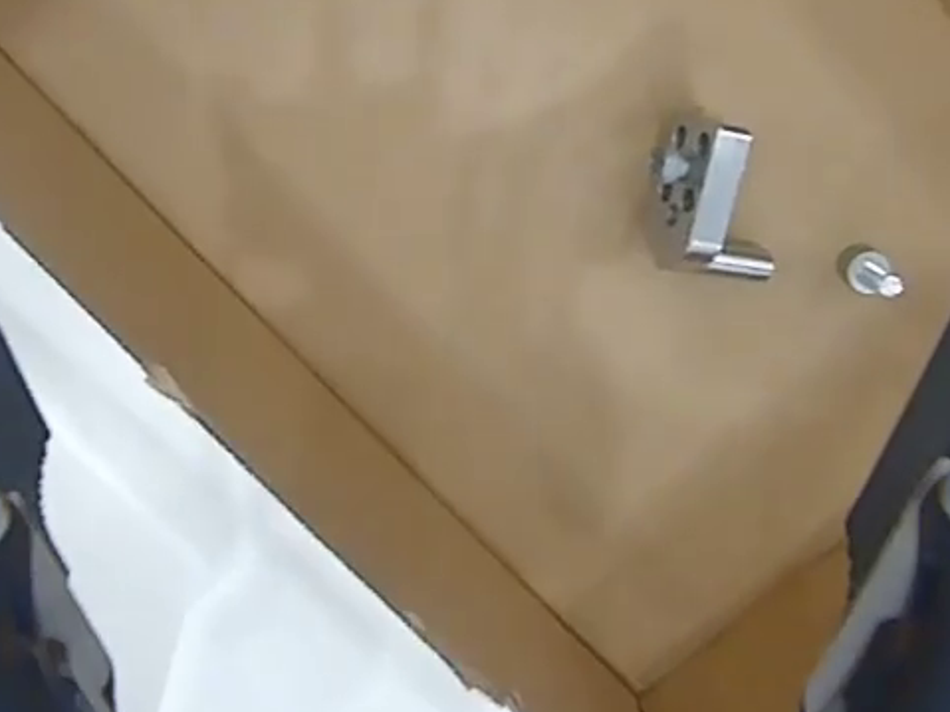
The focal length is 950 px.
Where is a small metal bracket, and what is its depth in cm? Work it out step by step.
Position in the image: (697, 163)
Opposite edges: (687, 114), (716, 272)
Apparent size = sqrt((716 - 687)^2 + (272 - 114)^2) = 161 px
Actual size: about 4.3 cm
Distance = focal length * actual size / apparent size = 950 * 4.3 / 161 = 25.4 cm
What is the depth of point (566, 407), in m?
0.278
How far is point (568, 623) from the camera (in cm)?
29.0
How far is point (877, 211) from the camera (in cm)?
27.2
